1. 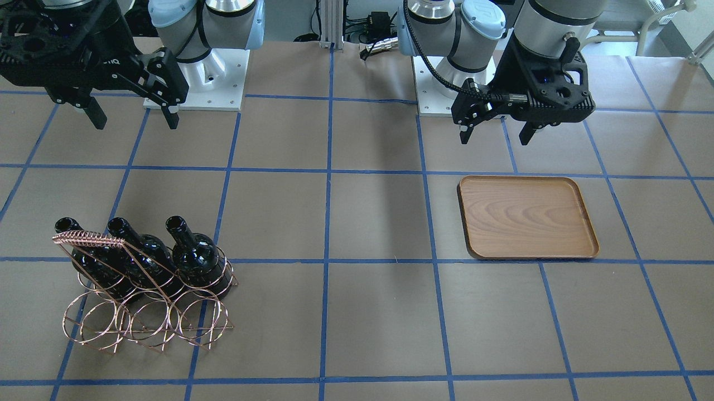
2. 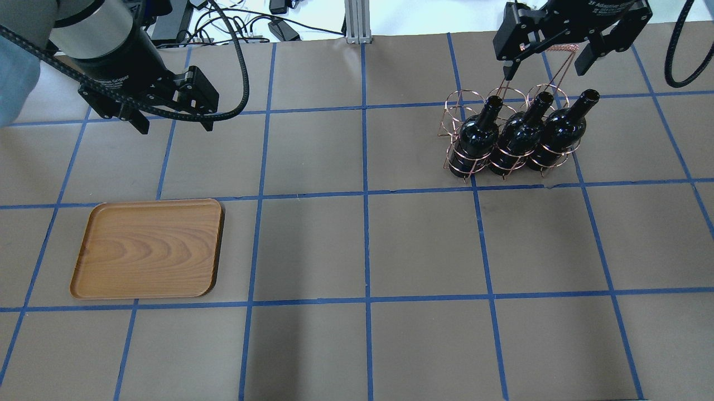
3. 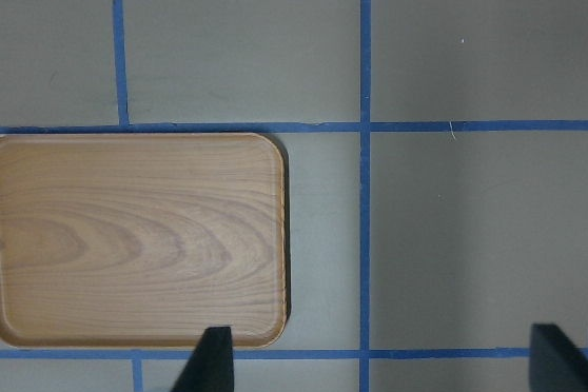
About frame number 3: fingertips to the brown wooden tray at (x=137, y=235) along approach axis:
336 mm
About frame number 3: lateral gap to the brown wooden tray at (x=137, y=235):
left 223 mm
